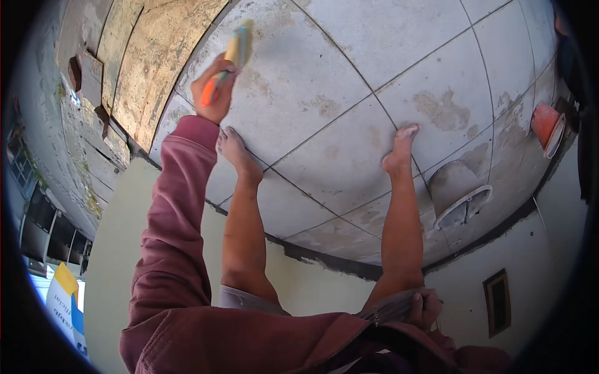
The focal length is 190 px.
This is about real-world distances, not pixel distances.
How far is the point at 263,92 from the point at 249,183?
0.256 m

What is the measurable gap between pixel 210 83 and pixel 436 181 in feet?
2.570

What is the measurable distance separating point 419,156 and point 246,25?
2.080 ft

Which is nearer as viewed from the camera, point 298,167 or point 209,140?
point 209,140

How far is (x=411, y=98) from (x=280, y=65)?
14.21 inches

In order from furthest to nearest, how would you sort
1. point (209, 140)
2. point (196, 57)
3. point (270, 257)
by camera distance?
point (270, 257) > point (196, 57) > point (209, 140)

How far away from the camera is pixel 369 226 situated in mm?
883

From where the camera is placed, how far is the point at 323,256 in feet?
3.817

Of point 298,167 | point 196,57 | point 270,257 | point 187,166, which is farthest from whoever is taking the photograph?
point 270,257

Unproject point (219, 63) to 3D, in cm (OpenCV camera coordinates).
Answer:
(-12.1, -14.2, 24.4)

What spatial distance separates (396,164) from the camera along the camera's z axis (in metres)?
0.520

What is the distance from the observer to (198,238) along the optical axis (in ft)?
0.722

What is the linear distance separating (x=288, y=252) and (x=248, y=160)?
66.5 cm

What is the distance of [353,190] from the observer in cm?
70.1

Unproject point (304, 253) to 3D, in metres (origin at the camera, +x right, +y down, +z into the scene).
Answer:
(0.027, 0.582, 1.054)

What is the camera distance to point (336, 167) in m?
0.631

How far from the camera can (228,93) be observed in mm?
276

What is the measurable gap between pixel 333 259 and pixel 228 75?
52.06 inches

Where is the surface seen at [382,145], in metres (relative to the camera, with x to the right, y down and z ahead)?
(0.255, -0.037, 0.553)

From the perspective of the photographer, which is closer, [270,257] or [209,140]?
[209,140]

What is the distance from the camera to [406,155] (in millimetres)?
487

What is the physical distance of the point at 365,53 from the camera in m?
0.389
